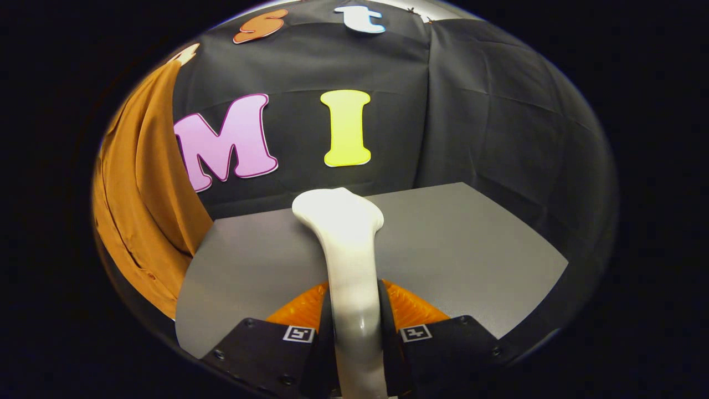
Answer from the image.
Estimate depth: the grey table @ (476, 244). Roughly 7.4 inches.
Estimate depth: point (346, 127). Roughly 22.3 inches.
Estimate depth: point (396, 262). Roughly 7.0 inches.
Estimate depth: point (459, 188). Roughly 12.5 inches.
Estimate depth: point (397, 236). Roughly 8.4 inches.
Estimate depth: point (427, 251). Roughly 7.4 inches.
